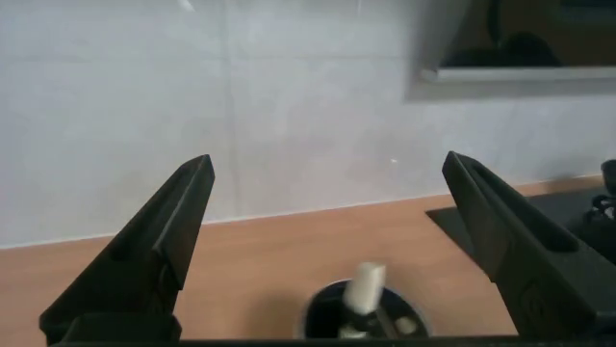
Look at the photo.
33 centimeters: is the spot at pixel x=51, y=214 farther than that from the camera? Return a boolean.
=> True
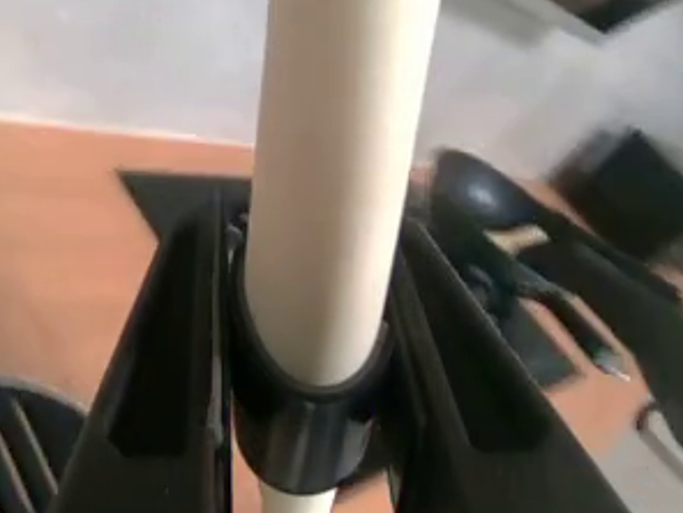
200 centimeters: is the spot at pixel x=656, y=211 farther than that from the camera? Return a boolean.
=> False
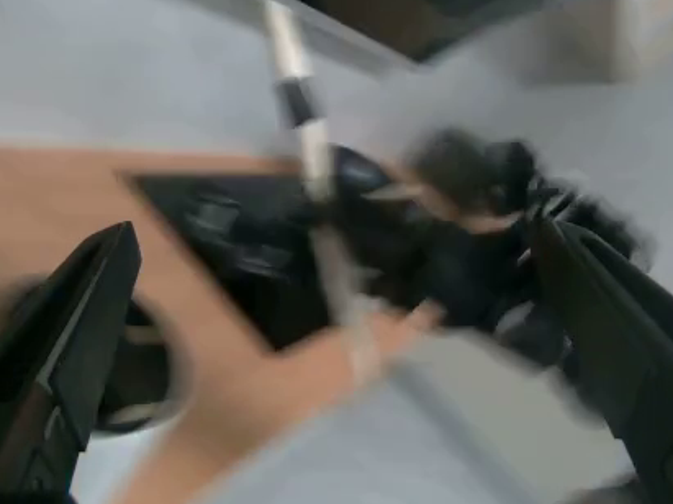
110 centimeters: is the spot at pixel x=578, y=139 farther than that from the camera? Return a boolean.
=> True
